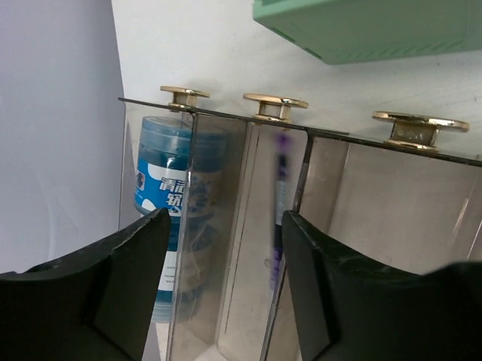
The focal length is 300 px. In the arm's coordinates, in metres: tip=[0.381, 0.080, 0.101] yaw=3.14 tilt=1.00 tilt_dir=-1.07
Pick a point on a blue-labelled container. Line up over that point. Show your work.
Blue-labelled container: pixel (169, 189)
Spot straight below the gripper: (298, 201)
Gap right in the image ≈ -0.071 m
Gap up in the image ≈ 0.009 m
Image right, in the arm's axes = (cos(yaw), sin(yaw)) = (cos(3.14), sin(3.14)) = (-1.000, 0.002)
Image up, in the arm's axes = (-sin(yaw), cos(yaw)) = (-0.002, -1.000)
Move = gap right × image right + gap up × image up = -0.071 × (-1.000, 0.002) + 0.009 × (-0.002, -1.000) = (0.071, -0.009) m
New position = tip + move = (0.381, 0.080) + (0.071, -0.009) = (0.452, 0.071) m
Length of the move = √(0.071² + (-0.009)²) = 0.072 m
Already lined up (within 0.02 m)? 0.072 ≥ 0.02, so no
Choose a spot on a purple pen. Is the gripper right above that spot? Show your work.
Purple pen: pixel (279, 183)
Spot straight below the gripper: (298, 201)
Gap right in the image ≈ -0.015 m
Gap up in the image ≈ 0.012 m
Image right, in the arm's axes = (cos(yaw), sin(yaw)) = (cos(3.14), sin(3.14)) = (-1.000, 0.002)
Image up, in the arm's axes = (-sin(yaw), cos(yaw)) = (-0.002, -1.000)
Move = gap right × image right + gap up × image up = -0.015 × (-1.000, 0.002) + 0.012 × (-0.002, -1.000) = (0.015, -0.012) m
New position = tip + move = (0.381, 0.080) + (0.015, -0.012) = (0.396, 0.068) m
Length of the move = √(0.015² + (-0.012)²) = 0.019 m
Lined up (within 0.02 m)? 0.019 < 0.02, so yes
